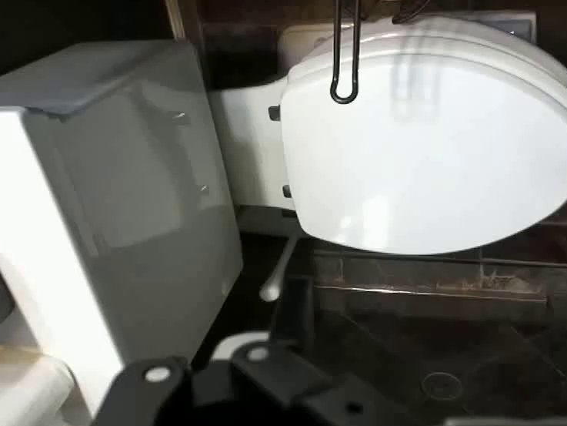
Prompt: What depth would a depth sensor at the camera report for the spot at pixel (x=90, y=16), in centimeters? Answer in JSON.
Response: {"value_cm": 94.3}

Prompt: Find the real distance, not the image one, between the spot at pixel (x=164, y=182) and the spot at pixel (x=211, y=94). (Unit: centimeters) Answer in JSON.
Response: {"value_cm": 22.1}

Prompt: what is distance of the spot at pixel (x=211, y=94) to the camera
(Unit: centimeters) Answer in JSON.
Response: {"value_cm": 91.5}

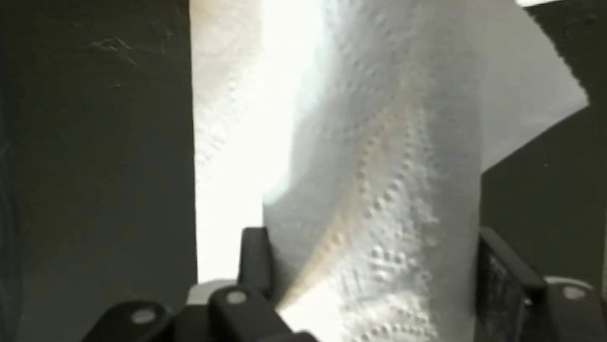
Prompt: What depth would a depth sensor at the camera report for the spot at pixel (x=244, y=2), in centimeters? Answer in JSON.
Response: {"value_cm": 15.1}

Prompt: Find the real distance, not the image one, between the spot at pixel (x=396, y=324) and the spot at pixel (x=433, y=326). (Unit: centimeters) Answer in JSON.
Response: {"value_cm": 0.9}

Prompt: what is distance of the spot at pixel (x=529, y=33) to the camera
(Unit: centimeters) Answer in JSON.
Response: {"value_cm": 16.1}

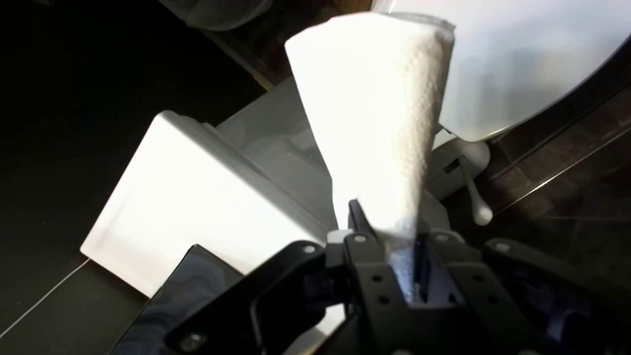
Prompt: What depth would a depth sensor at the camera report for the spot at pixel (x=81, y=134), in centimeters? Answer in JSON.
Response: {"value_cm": 51.7}

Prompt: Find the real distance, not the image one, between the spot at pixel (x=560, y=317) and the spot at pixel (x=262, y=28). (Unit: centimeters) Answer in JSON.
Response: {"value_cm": 106.9}

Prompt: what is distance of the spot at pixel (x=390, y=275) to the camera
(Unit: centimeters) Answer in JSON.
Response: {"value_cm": 10.0}

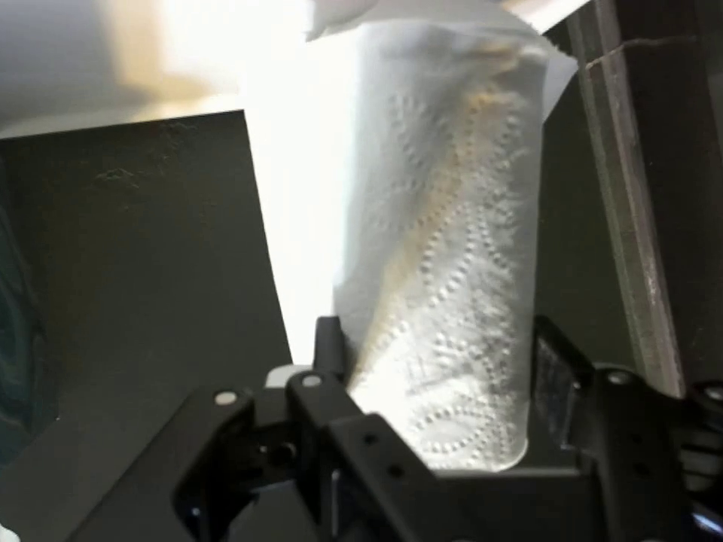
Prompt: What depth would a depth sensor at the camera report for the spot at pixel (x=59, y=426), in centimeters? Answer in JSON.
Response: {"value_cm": 27.3}

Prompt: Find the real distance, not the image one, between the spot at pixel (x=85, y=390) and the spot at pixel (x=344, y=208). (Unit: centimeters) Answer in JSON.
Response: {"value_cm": 20.6}

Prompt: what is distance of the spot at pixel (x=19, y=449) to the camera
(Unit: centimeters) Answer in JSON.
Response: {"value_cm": 17.6}

